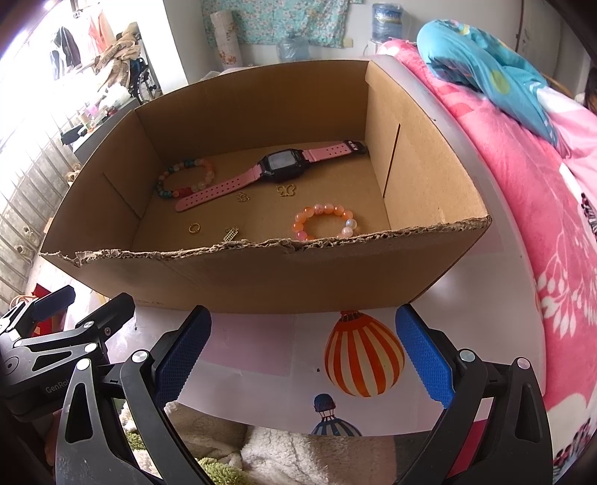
The range from the camera to the spot at pixel (136, 215) is 23.0 cm.
The actual distance between the spot at pixel (443, 130) and the spot at pixel (384, 426) is close to 35.5 cm.
Looking through the camera, the spot at pixel (148, 303) is about 16.5 cm away.
